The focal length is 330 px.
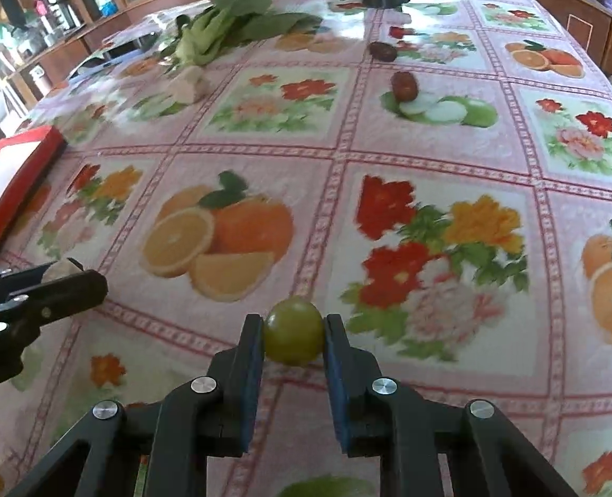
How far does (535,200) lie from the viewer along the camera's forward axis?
0.149 metres

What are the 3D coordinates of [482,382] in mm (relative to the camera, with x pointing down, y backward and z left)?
(55, -110, -73)

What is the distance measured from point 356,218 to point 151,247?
116 millimetres

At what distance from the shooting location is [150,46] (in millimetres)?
395

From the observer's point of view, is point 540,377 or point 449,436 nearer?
point 449,436

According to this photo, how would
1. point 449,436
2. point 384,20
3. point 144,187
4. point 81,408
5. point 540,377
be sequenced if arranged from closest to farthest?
point 449,436 < point 540,377 < point 81,408 < point 144,187 < point 384,20

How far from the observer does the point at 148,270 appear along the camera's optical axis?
0.165 metres

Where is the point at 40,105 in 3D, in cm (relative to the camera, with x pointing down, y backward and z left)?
(-24.7, -38.1, 45.8)

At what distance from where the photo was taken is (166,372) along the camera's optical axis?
0.134 metres

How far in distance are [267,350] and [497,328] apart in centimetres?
9.7

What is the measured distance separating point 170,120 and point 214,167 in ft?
0.296

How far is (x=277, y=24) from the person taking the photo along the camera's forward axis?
1.015 feet

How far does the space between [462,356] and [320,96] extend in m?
0.200

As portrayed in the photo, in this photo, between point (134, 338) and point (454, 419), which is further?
point (134, 338)

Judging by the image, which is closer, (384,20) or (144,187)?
(144,187)

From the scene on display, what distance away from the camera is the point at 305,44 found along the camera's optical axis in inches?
11.22

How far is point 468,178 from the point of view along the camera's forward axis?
165 millimetres

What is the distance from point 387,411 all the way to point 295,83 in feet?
0.807

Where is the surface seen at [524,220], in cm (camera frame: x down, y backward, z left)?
(-1.4, -14.4, -11.7)

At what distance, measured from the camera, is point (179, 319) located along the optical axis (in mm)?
147

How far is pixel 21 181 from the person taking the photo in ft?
0.712

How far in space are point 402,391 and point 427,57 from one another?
282 mm

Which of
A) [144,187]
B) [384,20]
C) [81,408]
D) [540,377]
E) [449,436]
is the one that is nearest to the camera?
[449,436]
